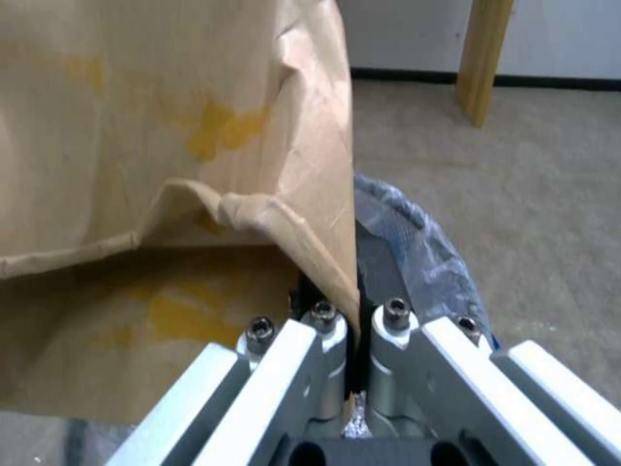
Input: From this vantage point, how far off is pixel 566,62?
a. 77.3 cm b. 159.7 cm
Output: b
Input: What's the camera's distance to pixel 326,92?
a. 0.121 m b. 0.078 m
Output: a
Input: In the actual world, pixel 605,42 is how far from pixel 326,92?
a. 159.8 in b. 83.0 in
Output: b
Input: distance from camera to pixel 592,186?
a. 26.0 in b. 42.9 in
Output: b
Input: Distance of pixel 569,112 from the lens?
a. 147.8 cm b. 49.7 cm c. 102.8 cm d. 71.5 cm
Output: a
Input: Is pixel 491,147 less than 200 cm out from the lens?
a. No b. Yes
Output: b
